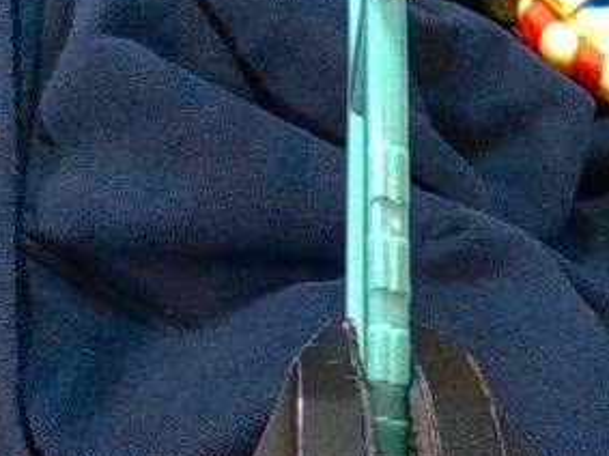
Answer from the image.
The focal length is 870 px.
Input: Compute the depth of point (89, 302) in camera coordinates. I need it in mm. Roughly is fine. Number only.
Output: 209
Input: How far does the camera sit from point (599, 80)? I need it in mm. Roughly is fine. Number only.
Output: 271
Input: Assess if point (67, 158) is at a larger distance from the camera than point (474, 151). Return a boolean.
Output: False
Input: Calculate the distance from point (272, 171) to point (224, 373). I need it in mm. Roughly is fine. Number only.
Output: 47
